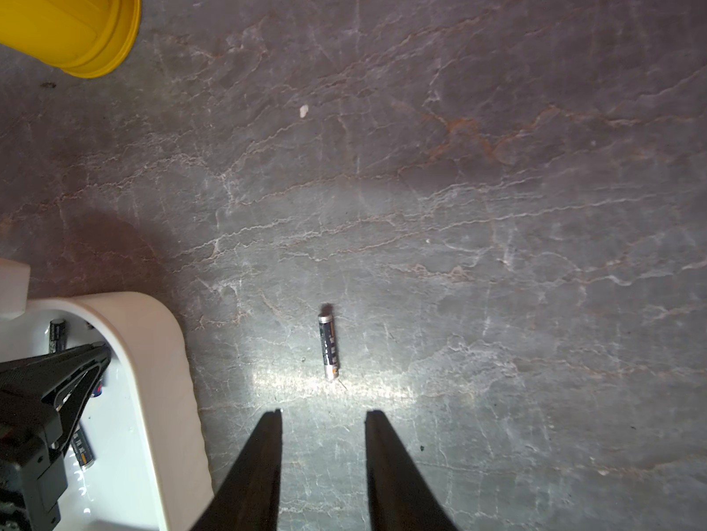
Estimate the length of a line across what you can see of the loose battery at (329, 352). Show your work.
Real span ≈ 4.4 cm
Edge pixels: (325, 315), (333, 380)
Span in pixels = √((333 − 325)² + (380 − 315)²) = 65 px
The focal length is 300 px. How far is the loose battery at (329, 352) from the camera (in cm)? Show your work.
Distance = focal length × real span / span in pixels = 300 × 4.4 / 65 = 20.3 cm
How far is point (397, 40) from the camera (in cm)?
17.8
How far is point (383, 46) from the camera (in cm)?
18.0
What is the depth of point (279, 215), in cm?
20.7
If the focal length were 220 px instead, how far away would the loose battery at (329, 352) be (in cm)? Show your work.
Distance = focal length × real span / span in pixels = 220 × 4.4 / 65 = 14.9 cm
